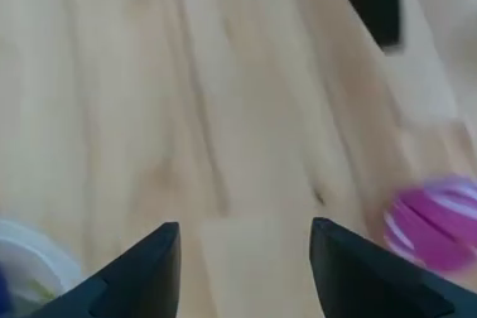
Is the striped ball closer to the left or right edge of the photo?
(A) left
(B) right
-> (B) right
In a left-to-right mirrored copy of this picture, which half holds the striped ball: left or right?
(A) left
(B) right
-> (A) left
